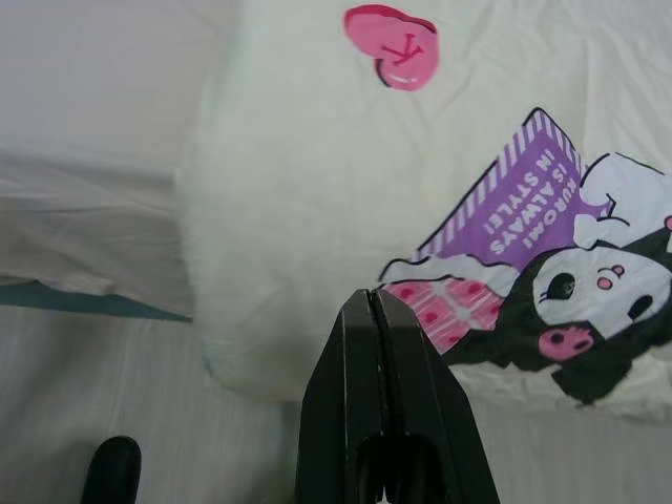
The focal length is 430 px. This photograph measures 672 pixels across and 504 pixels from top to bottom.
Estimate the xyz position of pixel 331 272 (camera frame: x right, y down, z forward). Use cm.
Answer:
(-0.4, 2.1, 31.8)

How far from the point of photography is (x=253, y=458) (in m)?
0.673

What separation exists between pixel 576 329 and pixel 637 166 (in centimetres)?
14.1

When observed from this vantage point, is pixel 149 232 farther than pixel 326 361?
Yes

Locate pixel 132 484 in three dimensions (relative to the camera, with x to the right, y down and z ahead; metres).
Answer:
(-0.296, 0.348, 0.613)

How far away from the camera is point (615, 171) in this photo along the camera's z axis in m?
0.331

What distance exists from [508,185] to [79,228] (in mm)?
360

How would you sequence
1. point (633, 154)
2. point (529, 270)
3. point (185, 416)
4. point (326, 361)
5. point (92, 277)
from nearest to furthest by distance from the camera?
point (326, 361)
point (529, 270)
point (633, 154)
point (92, 277)
point (185, 416)

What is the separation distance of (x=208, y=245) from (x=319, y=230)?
3.34 inches

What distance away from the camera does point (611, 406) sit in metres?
0.396

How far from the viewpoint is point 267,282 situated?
0.327 metres

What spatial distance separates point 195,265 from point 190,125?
0.356ft

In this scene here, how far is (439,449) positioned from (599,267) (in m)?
0.293

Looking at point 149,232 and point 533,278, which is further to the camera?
point 149,232

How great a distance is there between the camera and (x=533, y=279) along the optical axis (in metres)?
0.299

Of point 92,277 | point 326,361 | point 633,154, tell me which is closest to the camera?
point 326,361

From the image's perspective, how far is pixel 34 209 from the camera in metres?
0.359

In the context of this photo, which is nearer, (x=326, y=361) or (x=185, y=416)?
(x=326, y=361)

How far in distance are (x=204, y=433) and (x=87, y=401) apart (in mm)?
196

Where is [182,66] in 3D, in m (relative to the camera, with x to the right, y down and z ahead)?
(-0.131, -0.151, 0.360)

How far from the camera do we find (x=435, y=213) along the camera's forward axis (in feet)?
1.001

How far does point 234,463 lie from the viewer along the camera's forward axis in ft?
2.194

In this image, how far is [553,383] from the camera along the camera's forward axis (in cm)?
35.9
